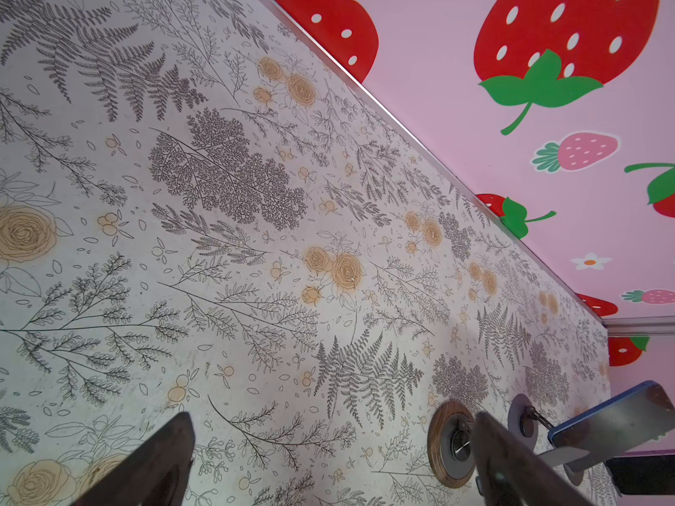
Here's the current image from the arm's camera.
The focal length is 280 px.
1. camera to the spot at pixel (388, 380) distance pls
(1) 22in
(2) 13in
(3) 60in
(4) 36in
(2) 13in
2. Who's farther from the camera here, the spot at pixel (176, 337) or the spot at pixel (438, 298)?
(1) the spot at pixel (176, 337)
(2) the spot at pixel (438, 298)
(2) the spot at pixel (438, 298)
3. Is the spot at pixel (107, 242) more distant from the camera than 20in?
(1) Yes
(2) No
(2) No
